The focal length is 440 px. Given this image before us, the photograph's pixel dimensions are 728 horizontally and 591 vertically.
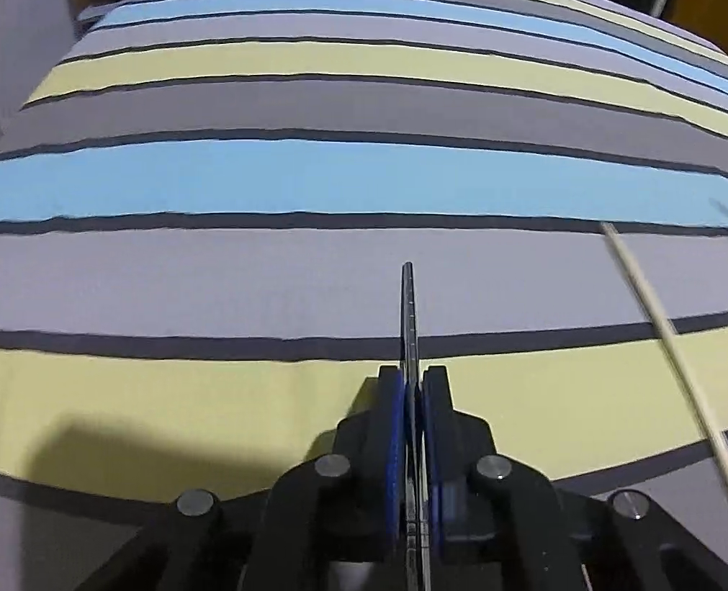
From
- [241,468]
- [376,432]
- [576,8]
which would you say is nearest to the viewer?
[376,432]

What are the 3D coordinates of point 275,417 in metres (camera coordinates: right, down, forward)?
(-0.026, 0.035, 0.123)

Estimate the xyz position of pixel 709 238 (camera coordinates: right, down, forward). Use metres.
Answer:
(0.177, -0.026, 0.175)

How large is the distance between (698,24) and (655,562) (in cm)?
176.7

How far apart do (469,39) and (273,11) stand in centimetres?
14.4

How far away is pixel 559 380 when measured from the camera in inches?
5.24

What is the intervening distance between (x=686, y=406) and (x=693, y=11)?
5.373 feet

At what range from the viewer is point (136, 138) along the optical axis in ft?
0.60

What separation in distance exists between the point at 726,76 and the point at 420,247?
507 mm

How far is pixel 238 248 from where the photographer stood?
0.503 feet

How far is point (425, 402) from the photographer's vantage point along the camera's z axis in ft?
0.34

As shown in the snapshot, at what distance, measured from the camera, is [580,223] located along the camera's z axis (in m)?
0.17

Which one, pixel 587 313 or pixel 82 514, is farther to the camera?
pixel 587 313

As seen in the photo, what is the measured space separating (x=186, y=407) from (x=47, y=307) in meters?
0.07

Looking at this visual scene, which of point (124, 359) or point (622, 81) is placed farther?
point (622, 81)

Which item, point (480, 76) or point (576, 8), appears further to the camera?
point (576, 8)

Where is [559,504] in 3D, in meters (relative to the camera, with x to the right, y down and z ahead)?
(0.033, 0.038, 0.066)

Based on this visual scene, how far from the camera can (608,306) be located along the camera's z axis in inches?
5.90

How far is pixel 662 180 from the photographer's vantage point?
0.646ft

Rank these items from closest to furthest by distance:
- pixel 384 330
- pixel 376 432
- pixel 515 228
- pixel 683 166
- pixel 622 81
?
pixel 376 432
pixel 384 330
pixel 515 228
pixel 683 166
pixel 622 81

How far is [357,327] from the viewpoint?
140 mm

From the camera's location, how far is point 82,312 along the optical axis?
134mm

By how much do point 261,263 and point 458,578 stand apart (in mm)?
117
